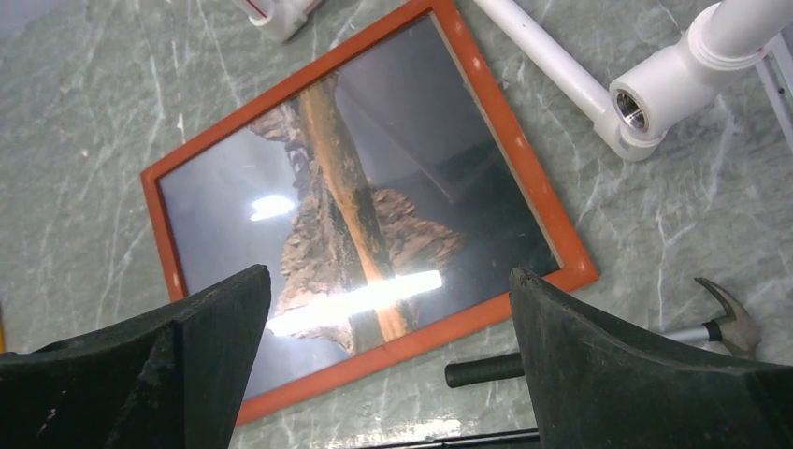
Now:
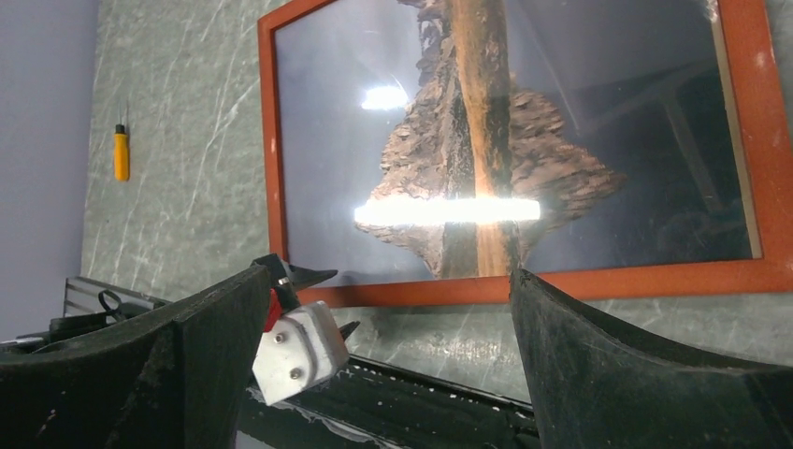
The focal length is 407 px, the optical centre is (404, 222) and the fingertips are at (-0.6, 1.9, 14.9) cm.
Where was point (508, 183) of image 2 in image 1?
[387, 261]
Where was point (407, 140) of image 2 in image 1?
[299, 247]
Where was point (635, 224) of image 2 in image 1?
[484, 267]
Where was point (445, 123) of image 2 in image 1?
[327, 225]
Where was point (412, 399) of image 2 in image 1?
out of view
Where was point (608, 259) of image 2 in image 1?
[475, 298]
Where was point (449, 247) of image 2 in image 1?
[355, 325]
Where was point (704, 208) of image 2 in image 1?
[521, 243]
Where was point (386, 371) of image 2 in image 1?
out of view
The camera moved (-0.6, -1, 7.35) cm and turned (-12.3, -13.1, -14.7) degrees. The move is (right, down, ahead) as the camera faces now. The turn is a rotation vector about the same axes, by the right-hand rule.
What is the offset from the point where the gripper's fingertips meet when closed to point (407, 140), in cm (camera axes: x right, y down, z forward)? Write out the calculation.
Same point in image 1: (299, 247)
Lens distortion: small
Corrected for the turn = (299, 247) rotated by (12.3, 13.1, 14.7) degrees = (401, 145)
Shift in x = 401 - 407 = -6 px, too small to triangulate
Depth by eye ≈ 37.3 cm
Right of the camera = (x - centre x) * depth / focal length = (407 - 404) * 37.3 / 407 = 0.3 cm
Down from the camera = (y - centre y) * depth / focal length = (140 - 222) * 37.3 / 407 = -7.5 cm
From the fingertips = (right, down, depth) - fingertips = (0.3, -7.5, 37.3) - (-0.6, 1.9, 14.9) = (0.9, -9.4, 22.4) cm
Is that point where the fingertips would close? no
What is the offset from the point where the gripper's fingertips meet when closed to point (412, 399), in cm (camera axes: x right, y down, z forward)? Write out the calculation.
Same point in image 1: out of view, so can't triangulate
Depth by eye ≈ 37.0 cm
Right of the camera = (x - centre x) * depth / focal length = (412 - 404) * 37.0 / 407 = 0.7 cm
Down from the camera = (y - centre y) * depth / focal length = (399 - 222) * 37.0 / 407 = 16.1 cm
From the fingertips = (right, down, depth) - fingertips = (0.7, 16.1, 37.0) - (-0.6, 1.9, 14.9) = (1.3, 14.2, 22.1) cm
Is that point where the fingertips would close? no
